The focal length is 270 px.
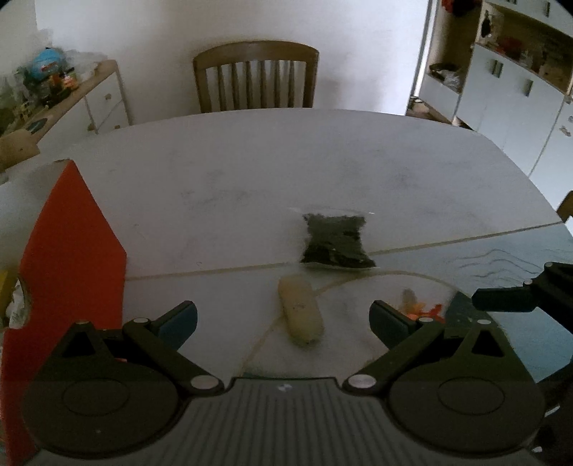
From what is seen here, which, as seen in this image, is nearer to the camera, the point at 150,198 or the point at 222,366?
the point at 222,366

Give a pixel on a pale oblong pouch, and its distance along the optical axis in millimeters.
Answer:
(302, 311), 173 millimeters

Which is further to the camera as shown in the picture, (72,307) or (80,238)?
(80,238)

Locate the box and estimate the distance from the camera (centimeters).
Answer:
[71, 251], 12.4 centimeters

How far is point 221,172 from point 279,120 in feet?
0.48

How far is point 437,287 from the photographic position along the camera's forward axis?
0.20 meters

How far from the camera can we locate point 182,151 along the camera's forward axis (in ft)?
1.04

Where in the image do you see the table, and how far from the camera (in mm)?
(250, 162), 302 mm

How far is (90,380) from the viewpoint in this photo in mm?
48

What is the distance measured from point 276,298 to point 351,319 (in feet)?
0.19

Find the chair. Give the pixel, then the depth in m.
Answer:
[256, 52], 0.770 m

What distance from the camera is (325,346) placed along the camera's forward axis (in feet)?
0.56

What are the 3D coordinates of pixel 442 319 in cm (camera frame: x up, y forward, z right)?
(-6.5, 18.1, 12.7)

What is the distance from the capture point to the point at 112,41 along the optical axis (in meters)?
0.64

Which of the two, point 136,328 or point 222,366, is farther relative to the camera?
point 222,366

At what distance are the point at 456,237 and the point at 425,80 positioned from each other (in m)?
2.87

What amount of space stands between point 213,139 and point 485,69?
7.835 ft

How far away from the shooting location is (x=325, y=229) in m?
0.22

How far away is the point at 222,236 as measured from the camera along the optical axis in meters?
0.23

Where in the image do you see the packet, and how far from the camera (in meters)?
(335, 241), 0.210 meters

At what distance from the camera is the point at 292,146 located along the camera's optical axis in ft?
1.07

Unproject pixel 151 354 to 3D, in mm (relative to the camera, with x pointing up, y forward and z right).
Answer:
(-36, 71, -41)
